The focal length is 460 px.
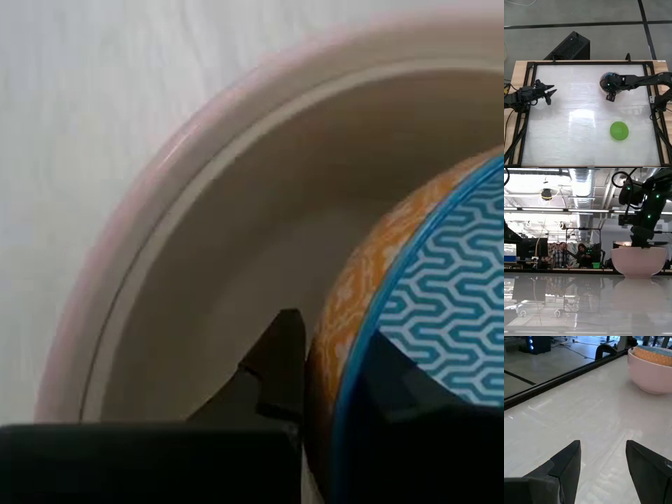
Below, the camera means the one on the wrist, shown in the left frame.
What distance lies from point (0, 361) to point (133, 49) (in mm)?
132

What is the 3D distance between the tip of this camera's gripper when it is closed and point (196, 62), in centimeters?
13.5

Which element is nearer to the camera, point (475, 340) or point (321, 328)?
point (321, 328)

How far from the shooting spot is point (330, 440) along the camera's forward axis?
3.08 inches

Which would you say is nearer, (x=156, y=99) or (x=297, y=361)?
(x=297, y=361)

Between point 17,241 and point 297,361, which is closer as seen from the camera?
point 297,361

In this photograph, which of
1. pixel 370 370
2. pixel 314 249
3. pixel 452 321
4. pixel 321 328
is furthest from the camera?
pixel 314 249

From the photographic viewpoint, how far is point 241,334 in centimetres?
16.3

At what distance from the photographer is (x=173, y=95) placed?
0.618 feet

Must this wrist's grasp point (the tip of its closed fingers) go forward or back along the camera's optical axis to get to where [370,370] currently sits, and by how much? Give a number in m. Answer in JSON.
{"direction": "back", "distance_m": 0.036}

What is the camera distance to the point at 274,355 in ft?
0.261

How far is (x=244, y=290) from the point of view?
164 mm

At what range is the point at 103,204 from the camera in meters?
0.176

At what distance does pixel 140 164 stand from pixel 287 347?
0.121 metres

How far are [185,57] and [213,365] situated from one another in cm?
12.7

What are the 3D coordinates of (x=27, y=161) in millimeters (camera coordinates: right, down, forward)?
(-85, -34, 173)

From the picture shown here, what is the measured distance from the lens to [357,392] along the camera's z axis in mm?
72

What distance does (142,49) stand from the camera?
0.189m

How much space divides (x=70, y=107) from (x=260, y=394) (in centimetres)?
15.6

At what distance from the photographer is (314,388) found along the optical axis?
8.7 centimetres

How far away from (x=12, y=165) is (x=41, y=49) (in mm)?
50

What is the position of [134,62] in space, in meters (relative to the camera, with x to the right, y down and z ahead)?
(-0.048, -0.078, 0.188)

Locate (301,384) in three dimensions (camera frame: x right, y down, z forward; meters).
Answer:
(0.008, 0.021, 0.071)

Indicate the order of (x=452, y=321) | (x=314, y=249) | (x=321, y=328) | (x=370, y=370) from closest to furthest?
(x=370, y=370) → (x=321, y=328) → (x=452, y=321) → (x=314, y=249)

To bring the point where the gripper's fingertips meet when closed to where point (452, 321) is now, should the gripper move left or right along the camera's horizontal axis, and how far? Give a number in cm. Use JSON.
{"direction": "right", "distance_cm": 4.3}

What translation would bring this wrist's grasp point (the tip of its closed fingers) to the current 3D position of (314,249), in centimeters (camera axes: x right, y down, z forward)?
(1.0, -2.0, 5.8)

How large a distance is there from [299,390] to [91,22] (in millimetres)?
181
